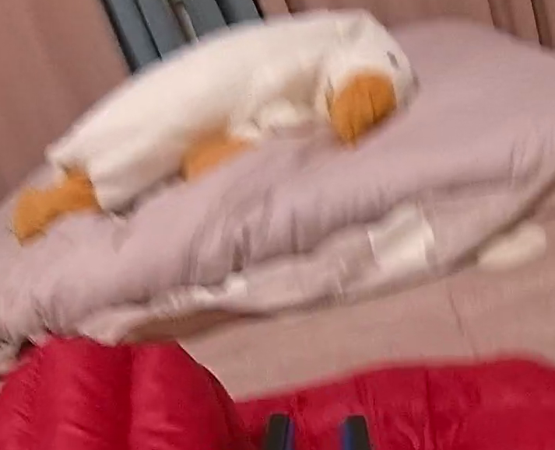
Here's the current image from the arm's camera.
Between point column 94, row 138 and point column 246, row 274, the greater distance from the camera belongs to point column 94, row 138.
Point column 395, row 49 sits 70.5 cm from the camera.
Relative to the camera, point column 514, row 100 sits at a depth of 55.6 cm.
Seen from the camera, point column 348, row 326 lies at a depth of 37.0 cm.
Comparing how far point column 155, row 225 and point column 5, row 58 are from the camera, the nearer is point column 155, row 225.
